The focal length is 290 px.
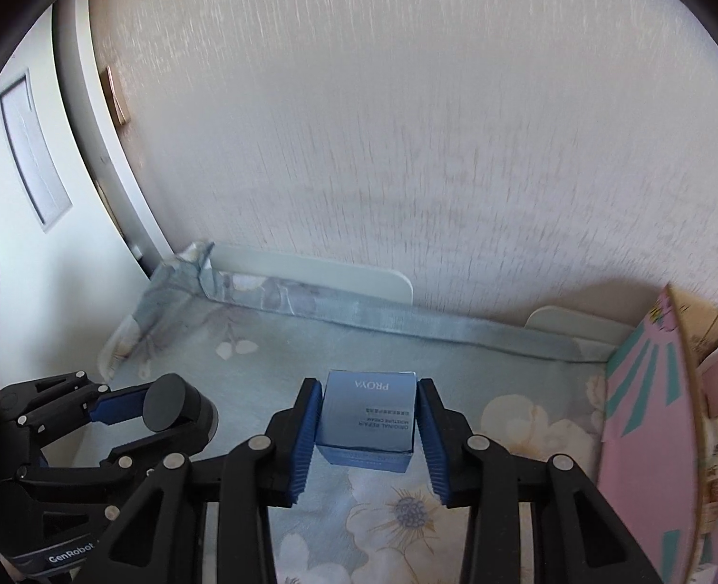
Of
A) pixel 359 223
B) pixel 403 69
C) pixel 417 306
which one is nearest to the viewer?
pixel 403 69

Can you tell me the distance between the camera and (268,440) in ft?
0.25

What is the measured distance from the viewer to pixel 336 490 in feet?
0.53

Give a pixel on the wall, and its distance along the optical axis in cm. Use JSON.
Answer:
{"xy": [413, 132], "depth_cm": 15.5}

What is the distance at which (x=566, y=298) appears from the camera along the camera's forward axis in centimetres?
18.7

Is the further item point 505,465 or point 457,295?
point 457,295

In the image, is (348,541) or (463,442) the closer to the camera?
(463,442)

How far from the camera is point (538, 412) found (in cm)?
17.6

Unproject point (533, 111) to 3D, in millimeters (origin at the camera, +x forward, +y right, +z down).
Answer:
(116, 93, -101)

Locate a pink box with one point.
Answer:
(646, 418)

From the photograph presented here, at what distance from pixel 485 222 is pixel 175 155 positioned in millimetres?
288

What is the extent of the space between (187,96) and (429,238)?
238mm

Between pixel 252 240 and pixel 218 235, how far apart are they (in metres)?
0.05

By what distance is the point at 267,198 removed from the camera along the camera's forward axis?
0.23m

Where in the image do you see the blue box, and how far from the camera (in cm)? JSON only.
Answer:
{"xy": [368, 420], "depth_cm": 10.1}

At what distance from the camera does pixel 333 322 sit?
0.26 meters

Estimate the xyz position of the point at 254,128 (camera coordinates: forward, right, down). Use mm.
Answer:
(188, -79, -125)

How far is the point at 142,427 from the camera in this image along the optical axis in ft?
0.65

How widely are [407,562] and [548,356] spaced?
0.624 ft

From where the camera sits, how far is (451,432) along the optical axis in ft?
0.26
